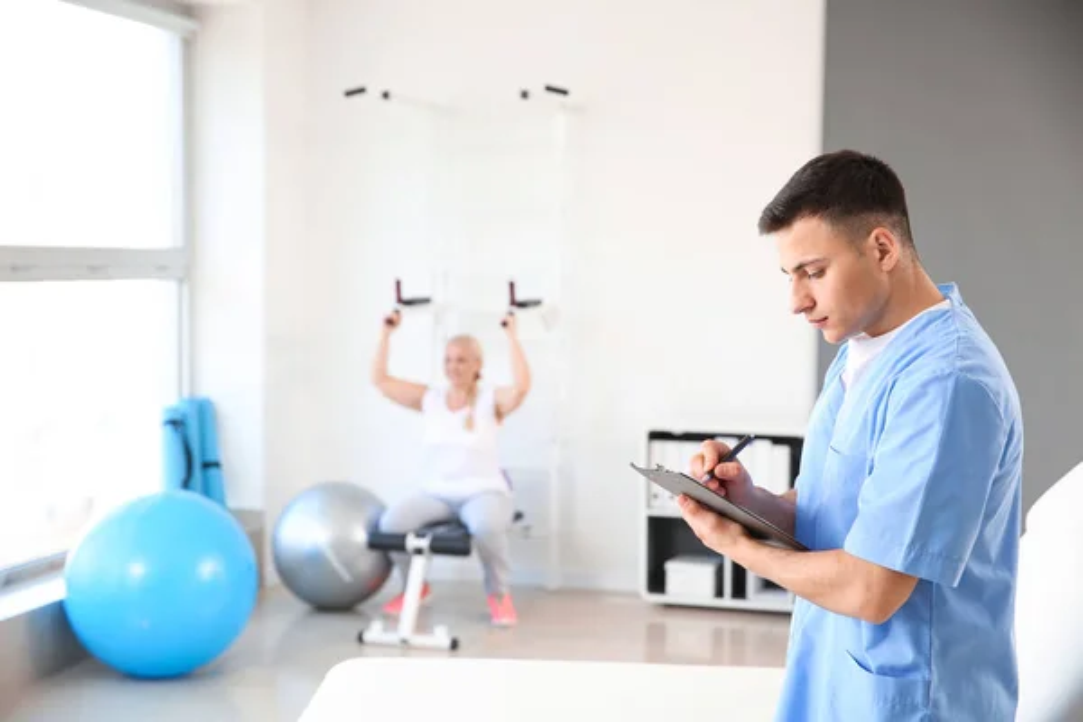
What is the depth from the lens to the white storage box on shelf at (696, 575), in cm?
547.3
